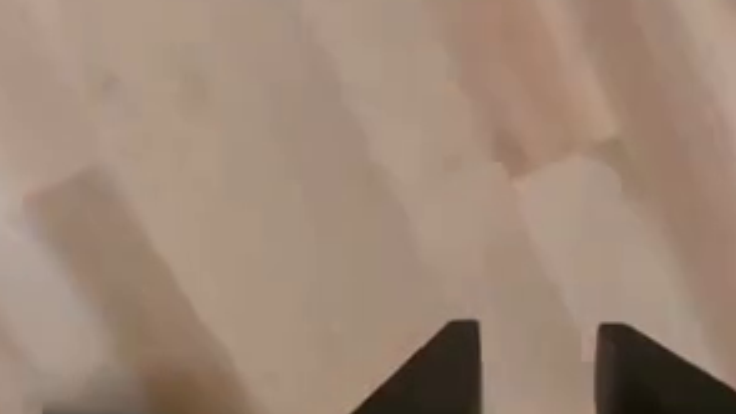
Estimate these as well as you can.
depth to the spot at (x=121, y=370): 35 cm
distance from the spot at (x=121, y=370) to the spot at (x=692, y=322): 23 cm
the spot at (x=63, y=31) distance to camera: 31 cm
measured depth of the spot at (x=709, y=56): 28 cm
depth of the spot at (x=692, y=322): 31 cm
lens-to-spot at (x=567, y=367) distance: 32 cm
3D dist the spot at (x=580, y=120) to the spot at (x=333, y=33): 9 cm
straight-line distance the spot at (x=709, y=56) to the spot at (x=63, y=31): 23 cm
